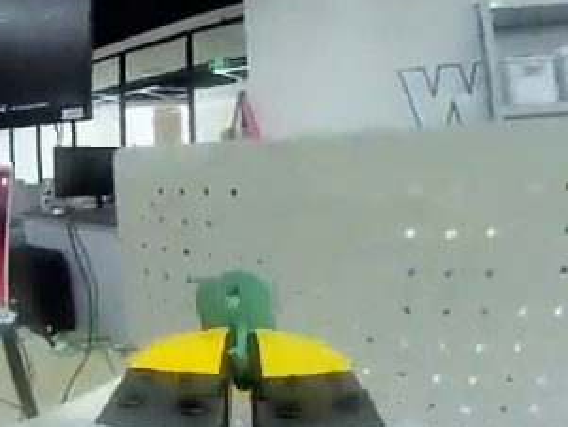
Question: does the surface at (416, 97) sit closer to the lens than the surface at (565, 242) does
Answer yes or no.
Answer: No.

Question: Guess how far the surface at (504, 44) is from the lens. No need to be exact.
Answer: About 210 cm.

Question: closest to cam between the surface at (108, 358) and the surface at (53, 393)?
Answer: The surface at (53, 393).

Question: The surface at (533, 242) vs the surface at (89, 280): is the first one nearer the camera? Answer yes or no.
Answer: Yes.

